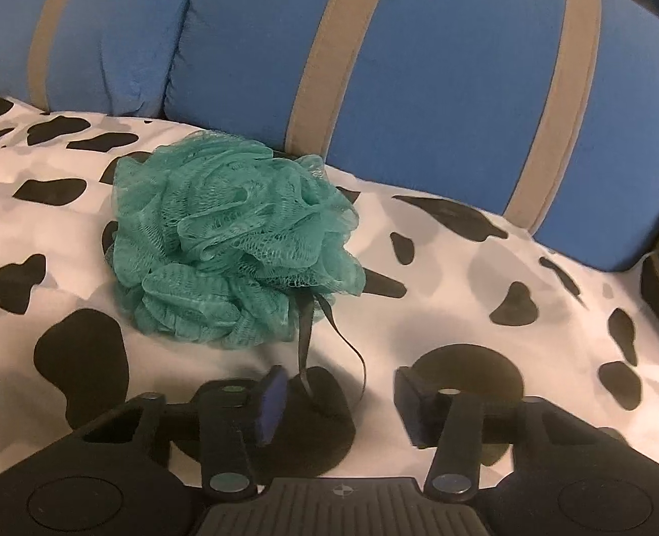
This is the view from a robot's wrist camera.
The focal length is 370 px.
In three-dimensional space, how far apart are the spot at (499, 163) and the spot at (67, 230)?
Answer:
14.1 in
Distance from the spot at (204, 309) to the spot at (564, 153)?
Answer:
13.1 in
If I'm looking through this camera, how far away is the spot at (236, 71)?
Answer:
13.1 in
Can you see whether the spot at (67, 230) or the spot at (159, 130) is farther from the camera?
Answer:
the spot at (159, 130)
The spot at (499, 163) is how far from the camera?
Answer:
12.4 in
